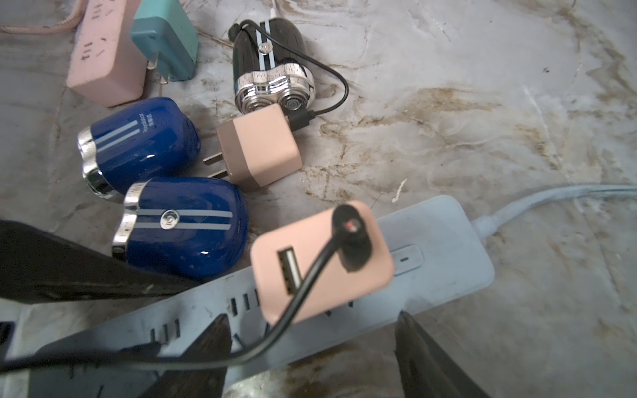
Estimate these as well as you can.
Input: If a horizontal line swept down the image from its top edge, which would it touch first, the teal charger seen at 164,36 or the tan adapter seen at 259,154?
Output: The teal charger
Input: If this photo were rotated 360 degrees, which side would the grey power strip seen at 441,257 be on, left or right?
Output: Right
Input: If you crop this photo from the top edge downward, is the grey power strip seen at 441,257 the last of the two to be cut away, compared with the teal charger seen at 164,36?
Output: Yes
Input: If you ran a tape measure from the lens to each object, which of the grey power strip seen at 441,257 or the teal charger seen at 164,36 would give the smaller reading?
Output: The grey power strip
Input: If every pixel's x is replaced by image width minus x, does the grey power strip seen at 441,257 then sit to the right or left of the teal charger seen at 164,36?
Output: Left
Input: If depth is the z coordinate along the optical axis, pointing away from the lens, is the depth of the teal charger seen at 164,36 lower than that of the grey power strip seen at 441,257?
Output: No
